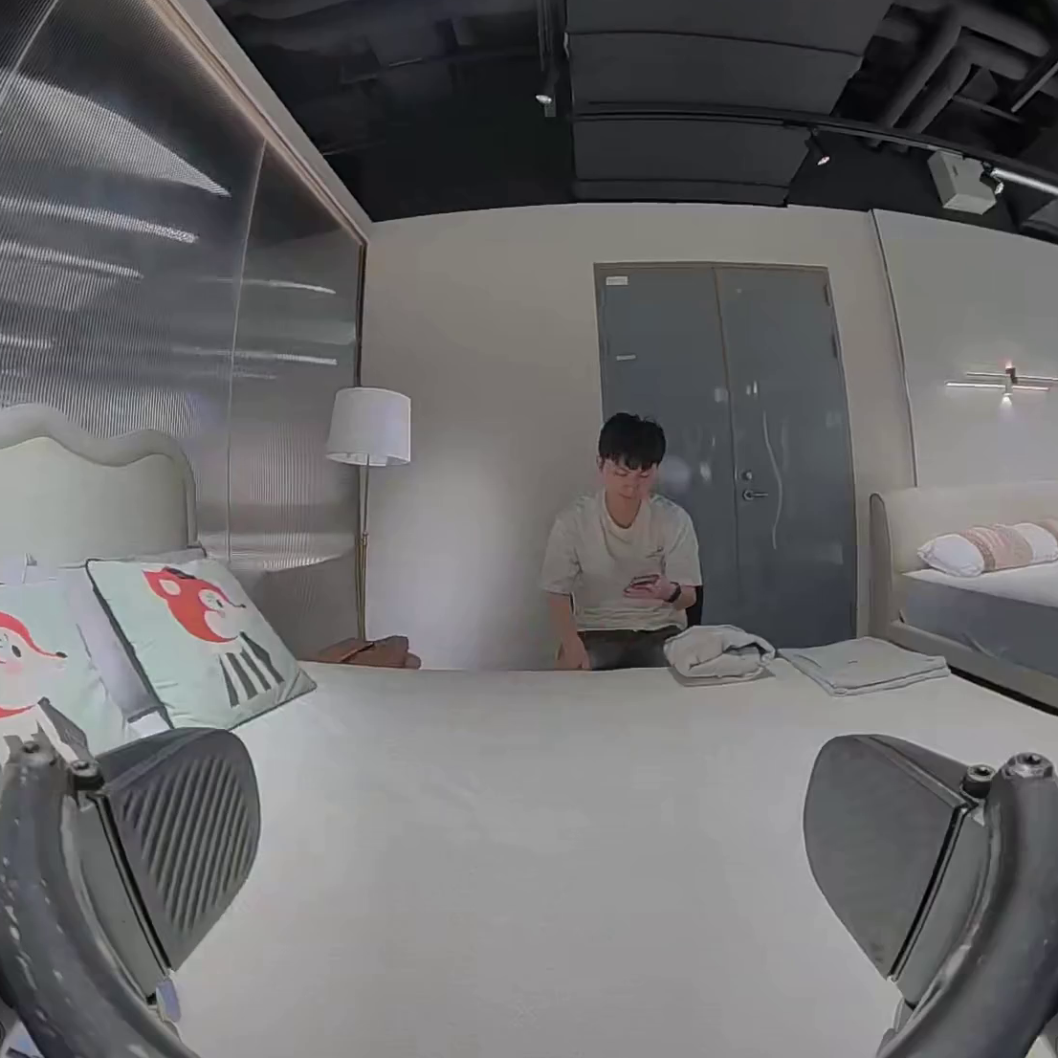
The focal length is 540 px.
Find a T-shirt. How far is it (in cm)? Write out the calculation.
Position in the image: (592, 558)
Edge pixels: (544, 557), (699, 565)
Span in pixels = √((699 − 544)² + (565 − 557)²) = 155 px
True span ≈ 49.5 cm
Depth = focal length × true span / span in pixels = 540 × 49.5 / 155 = 172.5 cm
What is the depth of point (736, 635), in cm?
113.0
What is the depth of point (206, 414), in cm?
161.8
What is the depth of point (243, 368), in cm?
185.3
